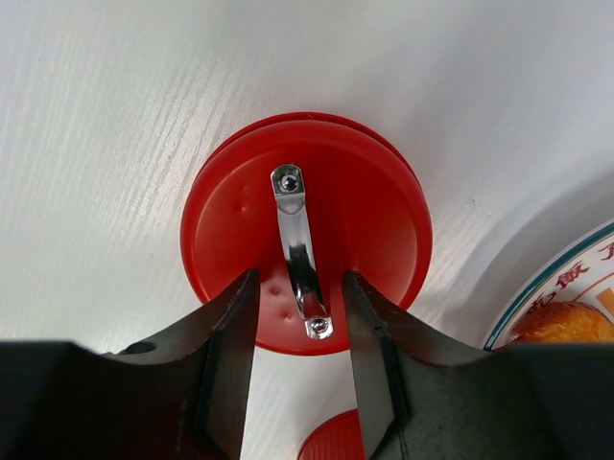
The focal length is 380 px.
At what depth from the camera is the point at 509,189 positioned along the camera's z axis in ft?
0.534

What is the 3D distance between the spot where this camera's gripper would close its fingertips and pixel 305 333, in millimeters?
26

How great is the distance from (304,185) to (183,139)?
0.199 feet

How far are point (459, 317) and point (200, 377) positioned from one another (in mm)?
153

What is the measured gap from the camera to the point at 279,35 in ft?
0.469

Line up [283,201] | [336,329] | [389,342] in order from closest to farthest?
1. [389,342]
2. [283,201]
3. [336,329]

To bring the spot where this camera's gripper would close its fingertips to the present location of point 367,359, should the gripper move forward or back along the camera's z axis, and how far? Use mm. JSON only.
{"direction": "back", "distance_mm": 51}

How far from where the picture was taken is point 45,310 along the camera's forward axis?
0.618 feet

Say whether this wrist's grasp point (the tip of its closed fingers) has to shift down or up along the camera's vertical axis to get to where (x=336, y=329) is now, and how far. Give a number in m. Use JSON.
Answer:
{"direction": "down", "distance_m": 0.022}

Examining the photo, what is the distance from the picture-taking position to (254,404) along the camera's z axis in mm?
209

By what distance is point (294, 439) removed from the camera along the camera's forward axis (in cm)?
21.8

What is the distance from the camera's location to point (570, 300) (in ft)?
0.574

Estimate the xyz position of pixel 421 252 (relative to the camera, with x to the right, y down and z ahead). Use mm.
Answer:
(45, 8, 148)

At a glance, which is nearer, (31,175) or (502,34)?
(502,34)

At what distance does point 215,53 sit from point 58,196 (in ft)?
0.315

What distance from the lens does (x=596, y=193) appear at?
0.163 meters

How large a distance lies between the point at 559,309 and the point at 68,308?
23.3 cm

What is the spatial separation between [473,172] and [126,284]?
170mm

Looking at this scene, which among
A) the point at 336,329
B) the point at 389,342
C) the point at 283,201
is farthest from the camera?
the point at 336,329

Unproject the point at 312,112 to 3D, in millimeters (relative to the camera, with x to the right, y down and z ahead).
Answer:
(2, -49, 152)

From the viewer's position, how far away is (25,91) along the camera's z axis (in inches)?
5.95

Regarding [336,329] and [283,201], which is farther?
[336,329]

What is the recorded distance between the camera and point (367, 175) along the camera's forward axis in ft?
0.438

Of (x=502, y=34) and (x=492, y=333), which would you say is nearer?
(x=502, y=34)

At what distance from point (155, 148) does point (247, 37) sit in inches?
2.33

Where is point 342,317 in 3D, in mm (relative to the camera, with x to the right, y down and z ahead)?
(15, 36, 159)

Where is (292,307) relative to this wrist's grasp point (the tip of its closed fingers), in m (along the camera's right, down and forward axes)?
(-0.005, 0.011, 0.007)
